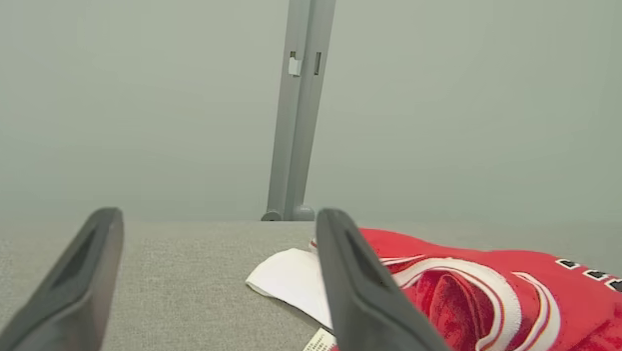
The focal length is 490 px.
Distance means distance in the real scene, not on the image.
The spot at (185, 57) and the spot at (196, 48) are 2.1 centimetres apart.
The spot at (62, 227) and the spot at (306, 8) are 48.6 centimetres apart.
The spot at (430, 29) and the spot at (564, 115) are 30.6 centimetres apart.
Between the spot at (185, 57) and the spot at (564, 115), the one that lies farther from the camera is the spot at (564, 115).
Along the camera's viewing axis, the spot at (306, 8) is 74.6 centimetres out.
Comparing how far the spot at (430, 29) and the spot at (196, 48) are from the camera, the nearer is the spot at (196, 48).
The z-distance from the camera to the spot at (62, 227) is 44.0 centimetres.
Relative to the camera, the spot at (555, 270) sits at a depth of 37.6 centimetres.
